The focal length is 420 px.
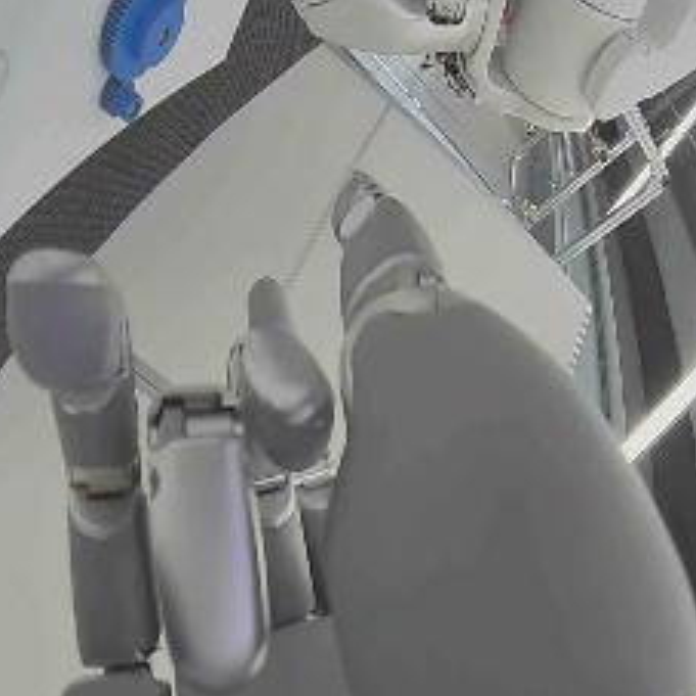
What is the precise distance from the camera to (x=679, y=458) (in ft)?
6.94

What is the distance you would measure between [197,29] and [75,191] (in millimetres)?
133

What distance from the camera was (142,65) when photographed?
0.692ft

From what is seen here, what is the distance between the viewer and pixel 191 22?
0.26 meters

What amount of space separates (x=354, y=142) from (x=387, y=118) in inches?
5.31

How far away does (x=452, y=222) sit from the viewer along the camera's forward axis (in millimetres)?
1407

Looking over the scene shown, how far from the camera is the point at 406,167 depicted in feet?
4.53

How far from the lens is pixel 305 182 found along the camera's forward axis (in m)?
1.36

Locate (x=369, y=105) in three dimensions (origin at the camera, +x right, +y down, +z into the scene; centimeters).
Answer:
(6.5, -67.3, 135.6)

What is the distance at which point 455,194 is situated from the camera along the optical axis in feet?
4.55

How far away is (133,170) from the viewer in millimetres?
338

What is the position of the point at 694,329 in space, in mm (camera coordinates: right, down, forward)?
(2369, -122, 2238)

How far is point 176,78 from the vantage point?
0.985 ft

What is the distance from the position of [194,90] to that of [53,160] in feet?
0.60

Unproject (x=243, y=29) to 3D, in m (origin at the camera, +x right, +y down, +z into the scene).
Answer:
(-0.106, -0.250, 0.361)
